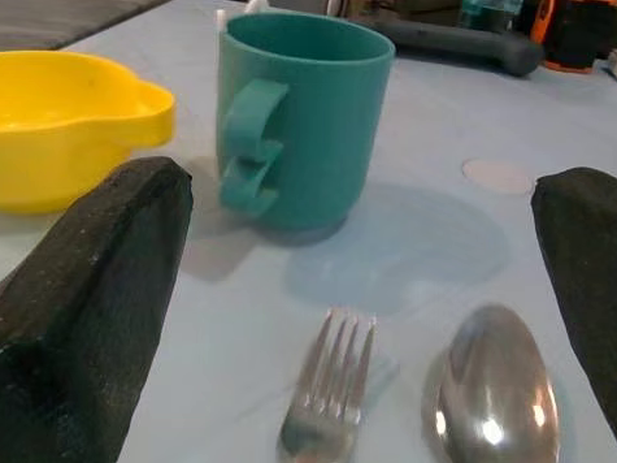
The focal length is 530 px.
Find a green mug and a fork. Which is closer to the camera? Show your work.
Green mug: pixel (299, 119), depth ≈ 22.6 cm
Fork: pixel (324, 412), depth ≈ 17.1 cm
Compare the depths: 17.1 < 22.6
Closer to the camera: fork
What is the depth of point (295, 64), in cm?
21.6
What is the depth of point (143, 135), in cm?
25.1
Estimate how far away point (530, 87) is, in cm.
54.0
